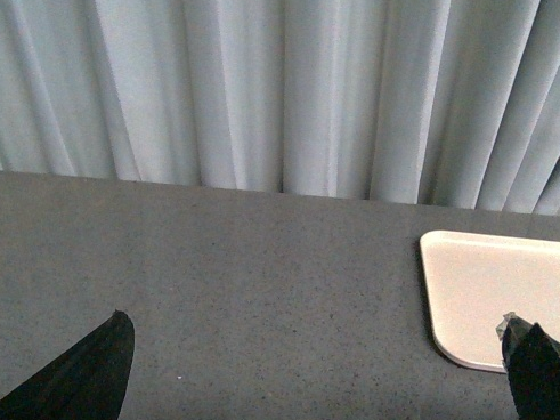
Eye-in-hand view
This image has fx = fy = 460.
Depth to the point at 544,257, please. It's roughly 56.1 cm from the lens.
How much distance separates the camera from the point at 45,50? Roughly 62.6 cm from the viewpoint.
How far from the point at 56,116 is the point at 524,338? It comes to 72.2 cm.
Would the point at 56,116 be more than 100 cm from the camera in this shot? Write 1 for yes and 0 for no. 0
